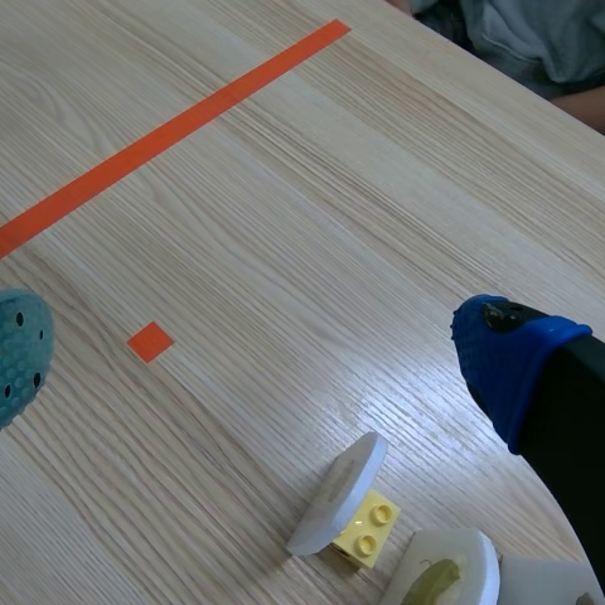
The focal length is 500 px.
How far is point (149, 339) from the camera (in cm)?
28.9
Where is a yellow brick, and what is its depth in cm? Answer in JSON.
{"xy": [367, 527], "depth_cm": 23.8}
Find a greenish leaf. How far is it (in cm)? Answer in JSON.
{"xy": [441, 580], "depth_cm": 20.0}
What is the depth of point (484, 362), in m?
0.101
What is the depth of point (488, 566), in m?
0.180
